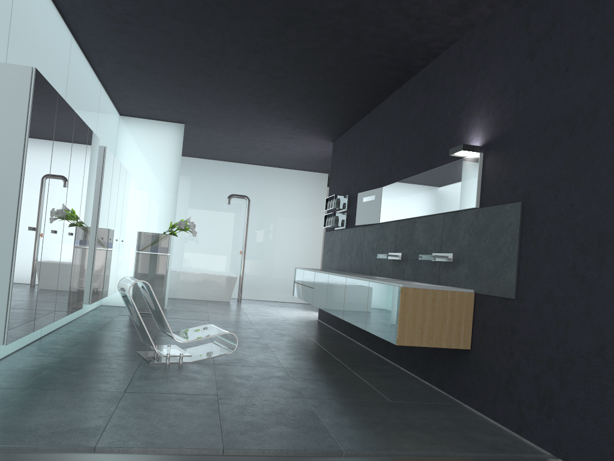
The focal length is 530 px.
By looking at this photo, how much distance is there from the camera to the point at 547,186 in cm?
409

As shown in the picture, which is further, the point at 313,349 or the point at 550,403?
the point at 313,349

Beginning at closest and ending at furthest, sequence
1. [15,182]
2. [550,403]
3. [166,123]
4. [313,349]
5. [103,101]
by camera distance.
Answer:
1. [550,403]
2. [15,182]
3. [313,349]
4. [103,101]
5. [166,123]

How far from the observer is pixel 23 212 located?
4279mm

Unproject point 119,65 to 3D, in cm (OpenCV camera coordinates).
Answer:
(-269, -254, 764)

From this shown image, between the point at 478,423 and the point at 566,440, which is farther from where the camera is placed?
the point at 478,423

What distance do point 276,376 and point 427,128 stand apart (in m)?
3.43

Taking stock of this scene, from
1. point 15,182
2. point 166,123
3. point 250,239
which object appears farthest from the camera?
point 250,239

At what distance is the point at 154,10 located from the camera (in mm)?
5779

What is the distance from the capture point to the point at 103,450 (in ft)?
10.5

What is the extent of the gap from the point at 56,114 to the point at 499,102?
13.4ft

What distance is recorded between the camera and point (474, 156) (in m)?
5.18

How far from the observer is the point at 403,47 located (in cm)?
617

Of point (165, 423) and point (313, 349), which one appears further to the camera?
point (313, 349)

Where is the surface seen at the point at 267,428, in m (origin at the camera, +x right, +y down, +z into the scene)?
(-0.28, 1.34, 3.82)

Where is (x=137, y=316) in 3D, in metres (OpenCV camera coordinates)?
(-1.78, 0.78, 5.60)

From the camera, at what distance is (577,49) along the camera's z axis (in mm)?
3901

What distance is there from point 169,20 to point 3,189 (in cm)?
289

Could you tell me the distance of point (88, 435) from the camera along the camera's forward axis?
3.37 m

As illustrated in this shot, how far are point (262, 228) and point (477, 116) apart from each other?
33.2 feet

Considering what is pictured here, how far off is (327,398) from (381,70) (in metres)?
4.32

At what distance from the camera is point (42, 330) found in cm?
658

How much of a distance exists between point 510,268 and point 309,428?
211 cm
